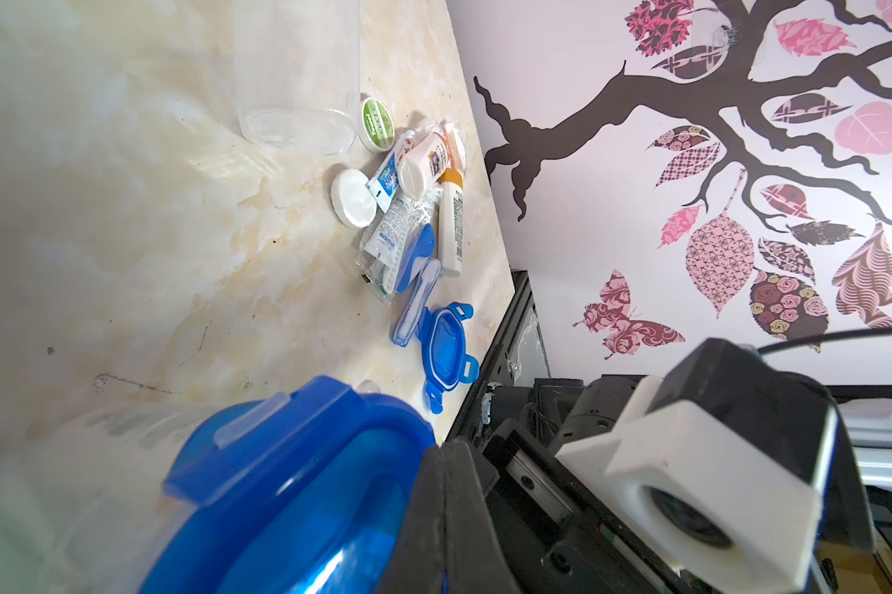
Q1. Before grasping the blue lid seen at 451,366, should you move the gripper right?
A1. yes

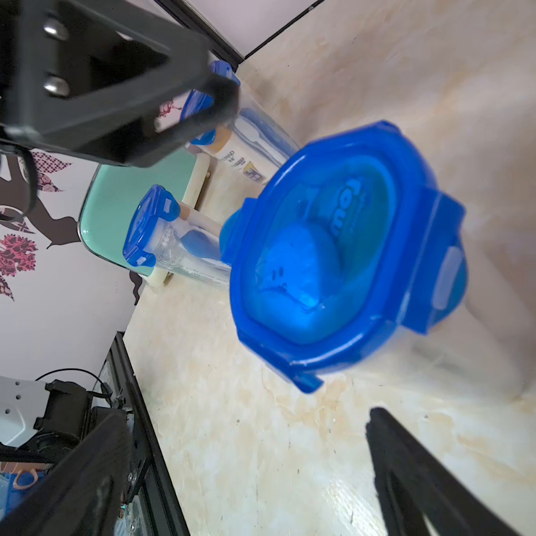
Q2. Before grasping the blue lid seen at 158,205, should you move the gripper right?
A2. no

